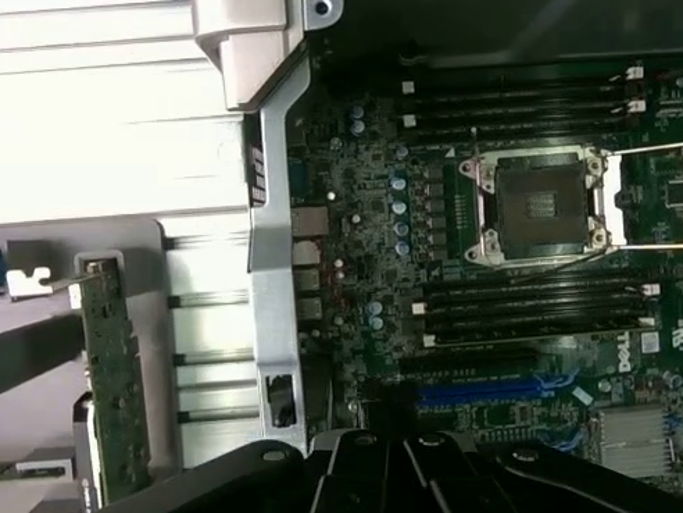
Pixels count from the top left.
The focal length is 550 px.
Quick one: depth of point (x=672, y=50) in centimetres?
=> 33.6
Depth to the motherboard near (x=371, y=232), please. Answer in centimetres.
=> 35.2
If I'm looking through this camera, how far away is the open CPU socket near (x=532, y=206) in centimetres?
=> 34.9
Length of the straight line joining the gpu near (x=115, y=376) and point (x=189, y=29) in centimetres?
=> 22.7
